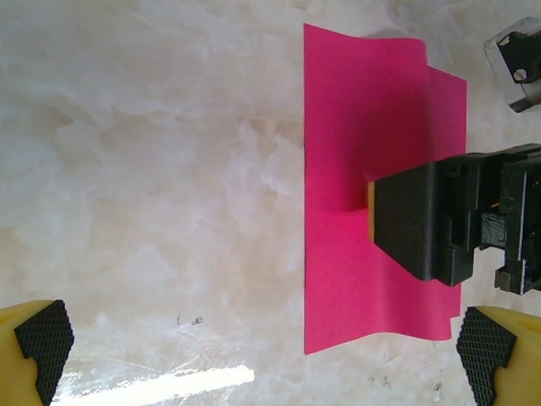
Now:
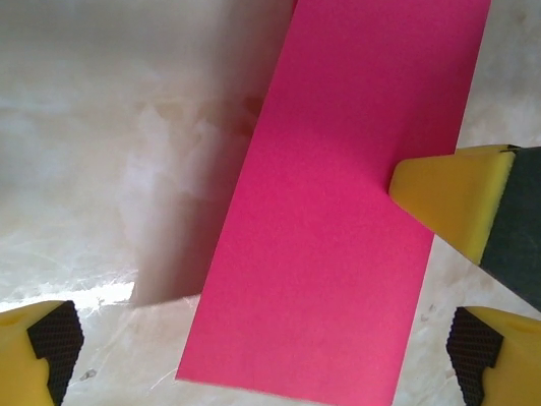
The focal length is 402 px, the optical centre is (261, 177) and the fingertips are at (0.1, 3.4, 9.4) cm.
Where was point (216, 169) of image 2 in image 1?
[287, 170]
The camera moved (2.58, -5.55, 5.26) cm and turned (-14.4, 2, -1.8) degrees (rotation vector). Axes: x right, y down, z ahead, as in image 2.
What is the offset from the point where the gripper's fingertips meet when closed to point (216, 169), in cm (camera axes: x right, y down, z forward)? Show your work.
Same point in image 1: (287, 170)
Lens distortion: small
Corrected for the turn = (287, 170) rotated by (14.4, -2, 1.8) degrees = (275, 67)
Shift in y = 67 - 169 = -102 px
Pixels from centre = 67 - 177 = -110 px
Depth = (focal length * move down - pixels from centre * move ahead) / shift = (402 * (-5.55) - (-110) * 5.26) / (-102) = (-2231.1 - (-578.6)) / (-102) = -1652.5 / (-102) = 16.2 cm
Right of the camera = (x - centre x) * depth / focal length = (216 - 261) * 16.2 / 402 = -1.8 cm
Down from the camera = (y - centre y) * depth / focal length = (169 - 177) * 16.2 / 402 = -0.3 cm
Offset = (right, down, depth) - fingertips = (-1.8, -0.3, 16.2) - (0.1, 3.4, 9.4) = (-1.9, -3.7, 6.8) cm
Between the fingers? no
